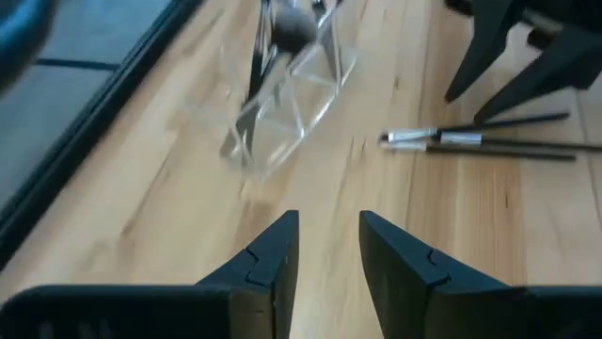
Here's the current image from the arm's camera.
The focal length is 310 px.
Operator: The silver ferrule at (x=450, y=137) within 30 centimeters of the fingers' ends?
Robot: yes
